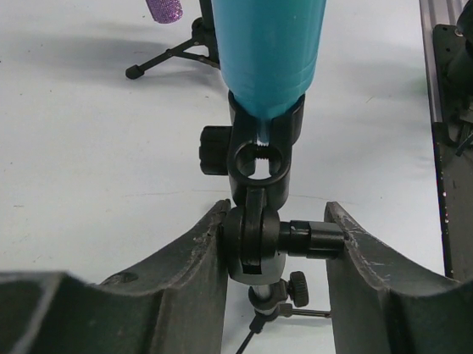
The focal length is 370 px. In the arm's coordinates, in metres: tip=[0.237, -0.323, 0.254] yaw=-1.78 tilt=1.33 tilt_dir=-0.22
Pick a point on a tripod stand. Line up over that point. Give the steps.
Tripod stand: pixel (203, 24)
Spot straight below the gripper: (280, 209)
Gap right in the picture ≈ -0.086 m
Gap up in the picture ≈ 0.285 m
Picture right, in the arm's axes = (cos(yaw), sin(yaw)) = (cos(-1.78), sin(-1.78)) = (-0.208, -0.978)
Picture up, in the arm's axes = (-sin(yaw), cos(yaw)) = (0.978, -0.208)
Move = gap right × picture right + gap up × picture up = -0.086 × (-0.208, -0.978) + 0.285 × (0.978, -0.208) = (0.297, 0.025) m
New position = tip + move = (0.237, -0.323) + (0.297, 0.025) = (0.534, -0.298) m
Length of the move = √(0.297² + 0.025²) = 0.298 m
Lined up to begin with (within 0.02 m)? 0.298 ≥ 0.02, so no
